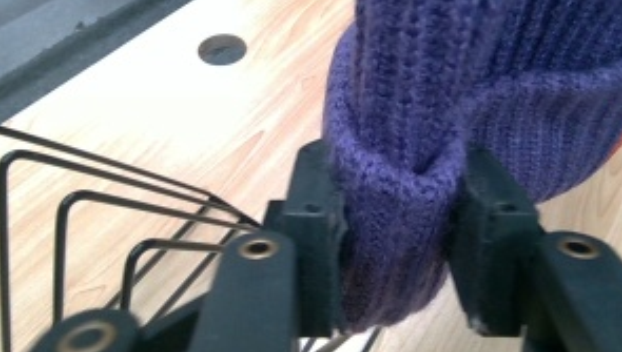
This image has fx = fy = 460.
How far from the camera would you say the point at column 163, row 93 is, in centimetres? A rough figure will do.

43 cm.

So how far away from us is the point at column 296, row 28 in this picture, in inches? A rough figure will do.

19 in.

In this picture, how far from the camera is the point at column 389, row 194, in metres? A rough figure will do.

0.08 m.

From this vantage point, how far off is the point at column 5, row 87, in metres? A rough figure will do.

1.26 m.

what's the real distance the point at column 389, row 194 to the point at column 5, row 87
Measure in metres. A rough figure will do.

1.46 m.

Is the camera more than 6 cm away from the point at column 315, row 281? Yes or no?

Yes.

